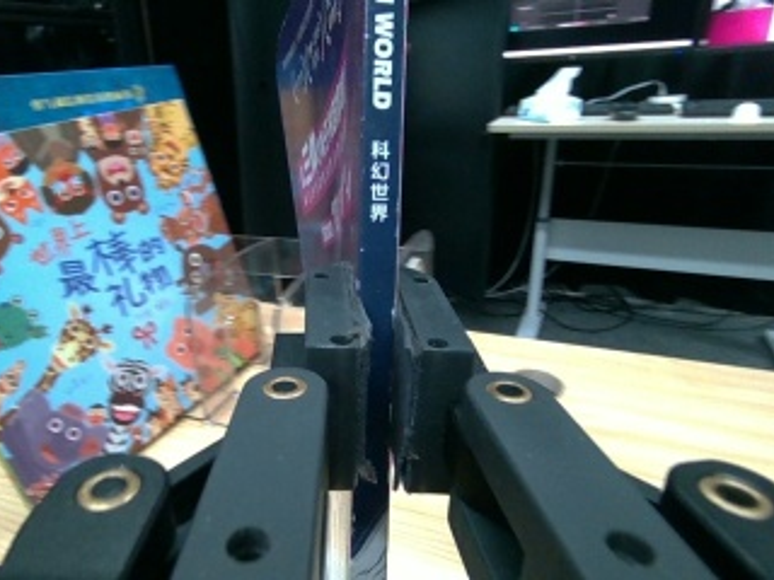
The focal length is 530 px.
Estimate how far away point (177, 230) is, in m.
0.472
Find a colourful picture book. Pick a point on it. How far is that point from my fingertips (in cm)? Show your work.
Where the fingertips would meet: at (364, 320), depth ≈ 11.2 cm
Colourful picture book: at (47, 228), depth ≈ 37.5 cm
Forward = object depth - fingertip depth = 37.5 - 11.2 = 26.3 cm
Right of the fingertips ≈ -20.7 cm
Down from the fingertips ≈ -5.1 cm
Total distance = √(forward² + right² + down²) = √(26.3² + (-20.7)² + (-5.1)²) = 33.9 cm
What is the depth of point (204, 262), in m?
0.495
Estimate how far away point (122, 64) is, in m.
1.402
